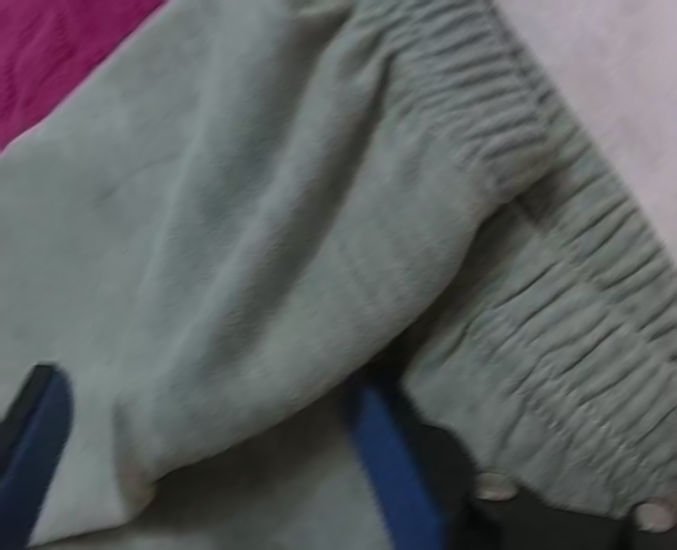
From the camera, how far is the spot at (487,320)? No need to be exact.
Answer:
4 in.
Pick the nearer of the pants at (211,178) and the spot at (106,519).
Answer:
The pants at (211,178).
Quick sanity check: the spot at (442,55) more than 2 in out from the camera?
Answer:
Yes.
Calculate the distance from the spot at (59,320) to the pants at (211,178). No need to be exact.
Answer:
3 in.
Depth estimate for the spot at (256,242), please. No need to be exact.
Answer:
4 in.
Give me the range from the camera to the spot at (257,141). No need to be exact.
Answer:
5 in.
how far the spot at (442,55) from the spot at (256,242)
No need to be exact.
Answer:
2 in.
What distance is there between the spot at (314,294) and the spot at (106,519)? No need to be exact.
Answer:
4 in.
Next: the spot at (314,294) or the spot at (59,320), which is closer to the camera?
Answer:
The spot at (314,294).
